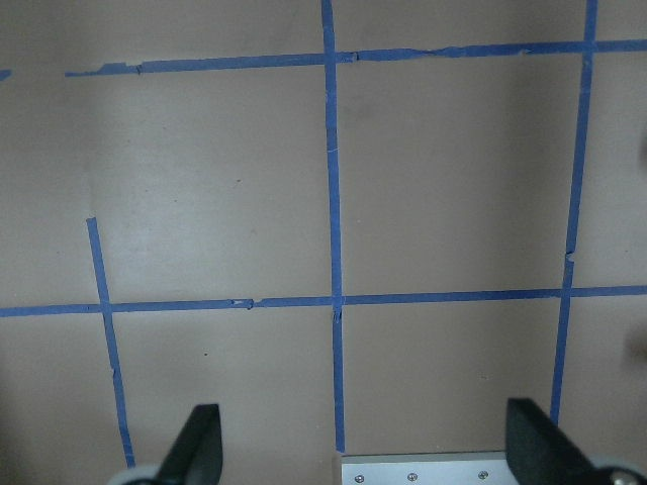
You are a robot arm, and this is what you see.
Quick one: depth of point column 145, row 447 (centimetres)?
Its depth is about 54.3 cm.
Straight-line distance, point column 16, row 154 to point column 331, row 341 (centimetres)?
Approximately 36.8 cm.
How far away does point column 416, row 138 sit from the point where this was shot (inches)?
About 17.8 in.
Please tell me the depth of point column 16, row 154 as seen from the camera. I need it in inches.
Depth: 18.1 in.
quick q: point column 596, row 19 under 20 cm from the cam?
no
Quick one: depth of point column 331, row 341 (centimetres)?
Its depth is about 50.6 cm.
